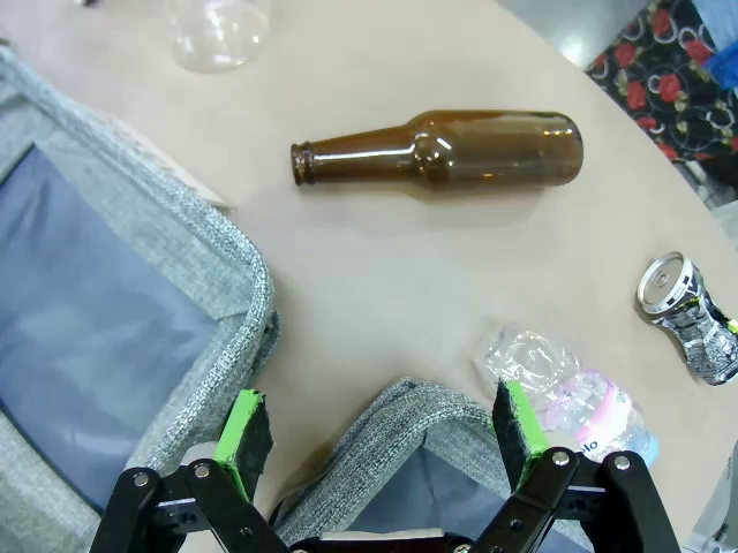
The distance from the camera to the basket at x=398, y=406 is 19.0cm.
The depth of the point at x=644, y=38 is 52.1cm.
Relative to the camera, the table at x=381, y=265 sits at a depth of 27.1cm.
The camera sees the crushed can at x=691, y=317 at a depth of 26.3cm.
Of the point at x=632, y=489 and the point at x=78, y=383, the one nearer the lens is the point at x=632, y=489.
The point at x=379, y=125 sits 28.4cm from the camera.
The depth at the point at x=465, y=479 is 25.0cm.
